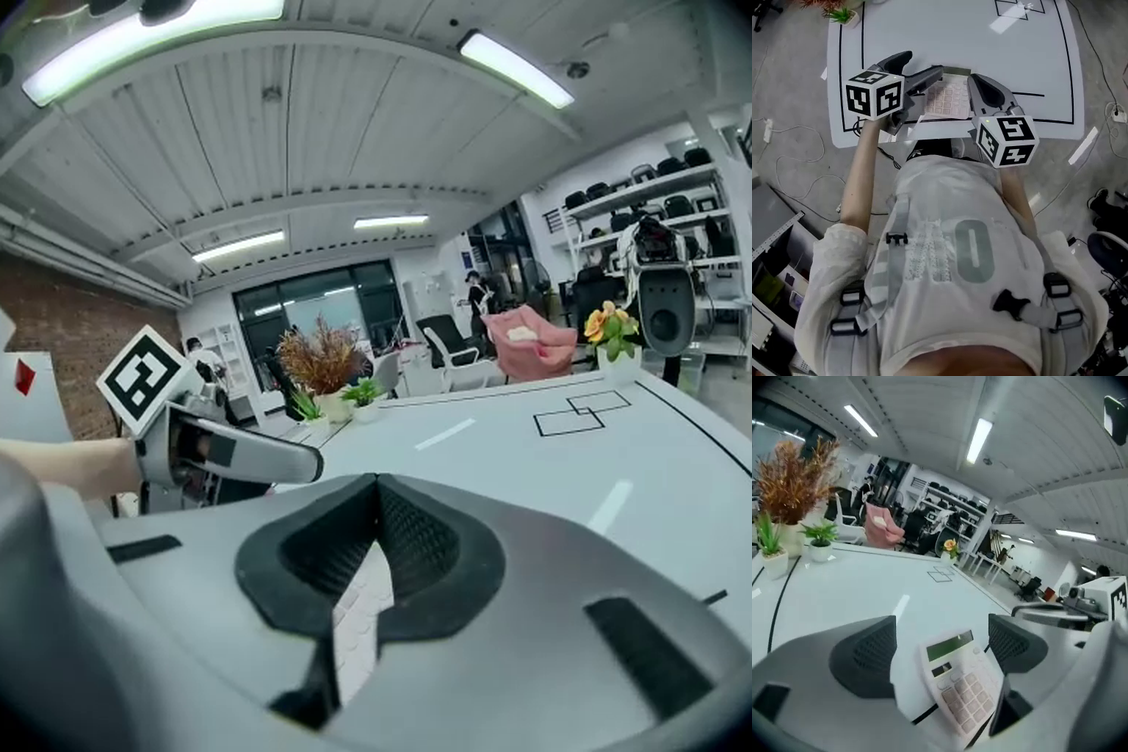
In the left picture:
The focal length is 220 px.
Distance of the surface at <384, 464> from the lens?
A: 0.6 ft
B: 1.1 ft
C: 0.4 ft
B
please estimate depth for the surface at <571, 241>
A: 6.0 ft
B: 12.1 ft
A
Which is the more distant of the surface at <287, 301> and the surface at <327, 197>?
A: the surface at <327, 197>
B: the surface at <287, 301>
B
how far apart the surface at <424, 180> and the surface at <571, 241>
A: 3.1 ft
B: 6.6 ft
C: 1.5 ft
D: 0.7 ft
B
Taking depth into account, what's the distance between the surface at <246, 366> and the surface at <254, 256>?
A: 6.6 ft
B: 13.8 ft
A
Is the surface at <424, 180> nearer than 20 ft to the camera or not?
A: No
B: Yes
B
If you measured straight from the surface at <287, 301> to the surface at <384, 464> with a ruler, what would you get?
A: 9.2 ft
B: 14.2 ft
B
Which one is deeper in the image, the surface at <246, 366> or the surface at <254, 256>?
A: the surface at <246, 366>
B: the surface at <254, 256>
A
